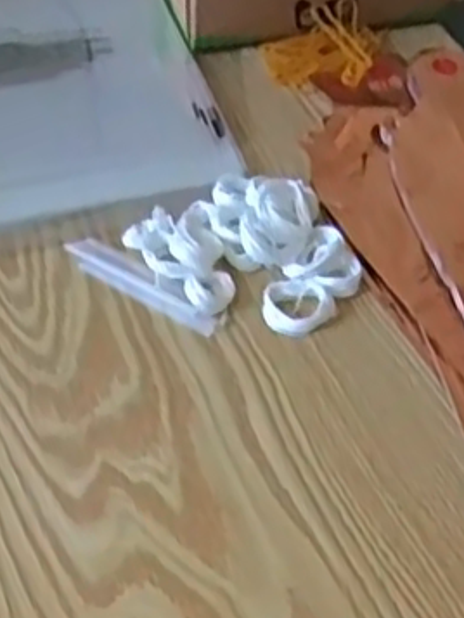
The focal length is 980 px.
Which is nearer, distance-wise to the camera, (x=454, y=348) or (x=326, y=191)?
(x=454, y=348)

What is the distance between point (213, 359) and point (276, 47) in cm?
25.3

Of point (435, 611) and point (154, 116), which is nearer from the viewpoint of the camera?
point (435, 611)

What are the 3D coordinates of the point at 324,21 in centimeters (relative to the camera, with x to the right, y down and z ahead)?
(5.8, -17.7, 63.4)

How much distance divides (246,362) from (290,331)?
2.8cm

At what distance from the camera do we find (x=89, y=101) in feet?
1.958

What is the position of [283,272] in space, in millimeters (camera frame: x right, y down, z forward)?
(26, -18, 503)

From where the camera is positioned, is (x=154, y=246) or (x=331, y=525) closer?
(x=331, y=525)

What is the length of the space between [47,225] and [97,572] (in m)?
0.207

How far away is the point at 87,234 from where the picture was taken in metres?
0.529

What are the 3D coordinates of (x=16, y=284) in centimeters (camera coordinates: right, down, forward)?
(-10.9, -1.1, 50.4)

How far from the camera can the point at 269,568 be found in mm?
402

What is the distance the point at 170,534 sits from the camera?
16.18 inches

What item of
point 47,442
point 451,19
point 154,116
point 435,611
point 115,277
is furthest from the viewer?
point 451,19

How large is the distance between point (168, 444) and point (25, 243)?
147mm

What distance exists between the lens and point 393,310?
50.1cm

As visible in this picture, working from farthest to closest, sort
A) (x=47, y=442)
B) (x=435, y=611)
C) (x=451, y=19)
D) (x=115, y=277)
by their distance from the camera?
(x=451, y=19) → (x=115, y=277) → (x=47, y=442) → (x=435, y=611)

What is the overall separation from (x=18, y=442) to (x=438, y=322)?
8.48 inches

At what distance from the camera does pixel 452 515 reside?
42.4 centimetres

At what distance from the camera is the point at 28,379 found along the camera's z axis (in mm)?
463

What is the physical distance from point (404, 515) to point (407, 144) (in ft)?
0.774

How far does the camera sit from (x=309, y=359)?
478 mm

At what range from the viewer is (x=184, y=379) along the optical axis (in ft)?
1.533
